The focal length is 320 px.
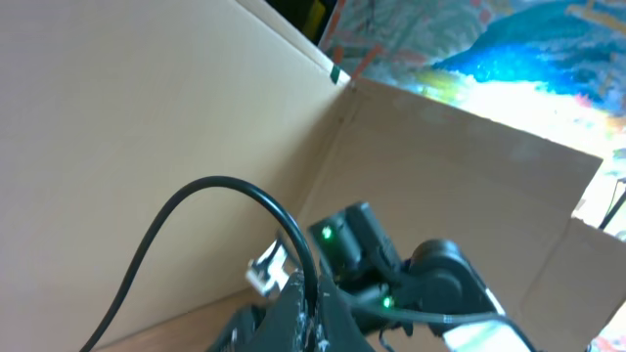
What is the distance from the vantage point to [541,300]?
27.97 inches

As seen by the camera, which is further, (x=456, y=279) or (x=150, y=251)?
(x=150, y=251)

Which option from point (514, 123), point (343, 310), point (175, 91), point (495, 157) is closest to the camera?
point (343, 310)

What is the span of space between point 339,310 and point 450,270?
0.794ft

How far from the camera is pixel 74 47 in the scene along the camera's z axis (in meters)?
0.396

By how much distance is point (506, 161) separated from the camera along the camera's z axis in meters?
0.780

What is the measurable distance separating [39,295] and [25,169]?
0.749 ft

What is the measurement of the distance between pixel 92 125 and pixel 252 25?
0.329 metres

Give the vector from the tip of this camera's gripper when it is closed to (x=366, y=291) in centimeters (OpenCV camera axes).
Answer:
(5.2, 7.7, 21.0)

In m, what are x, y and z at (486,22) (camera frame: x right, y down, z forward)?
(1.210, -1.083, 2.194)

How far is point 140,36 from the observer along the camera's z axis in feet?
1.479

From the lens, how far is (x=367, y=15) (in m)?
2.695

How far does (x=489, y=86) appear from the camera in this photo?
7.095 feet

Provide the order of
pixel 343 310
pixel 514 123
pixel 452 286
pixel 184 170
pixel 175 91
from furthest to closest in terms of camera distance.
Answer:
pixel 514 123 → pixel 184 170 → pixel 175 91 → pixel 452 286 → pixel 343 310

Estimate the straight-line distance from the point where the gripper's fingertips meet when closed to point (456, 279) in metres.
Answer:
0.221

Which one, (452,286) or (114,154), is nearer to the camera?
(452,286)

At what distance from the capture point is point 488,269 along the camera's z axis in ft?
2.540

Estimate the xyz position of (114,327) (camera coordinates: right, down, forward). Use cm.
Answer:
(-41.8, 31.7, 66.1)

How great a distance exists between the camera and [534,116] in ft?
6.589

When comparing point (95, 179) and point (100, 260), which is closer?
point (95, 179)

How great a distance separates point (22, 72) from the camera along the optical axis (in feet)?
1.205

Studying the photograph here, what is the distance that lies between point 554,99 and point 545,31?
446 mm

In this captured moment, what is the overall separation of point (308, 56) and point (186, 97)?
1.095 ft

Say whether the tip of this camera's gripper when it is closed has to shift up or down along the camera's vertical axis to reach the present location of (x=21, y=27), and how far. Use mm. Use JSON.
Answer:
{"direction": "up", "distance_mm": 200}

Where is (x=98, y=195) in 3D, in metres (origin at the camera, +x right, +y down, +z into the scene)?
(-0.344, 0.029, 0.502)

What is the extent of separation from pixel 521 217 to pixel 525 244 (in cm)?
6.4

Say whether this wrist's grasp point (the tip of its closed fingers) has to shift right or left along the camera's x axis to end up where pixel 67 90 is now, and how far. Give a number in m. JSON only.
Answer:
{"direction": "left", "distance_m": 0.319}
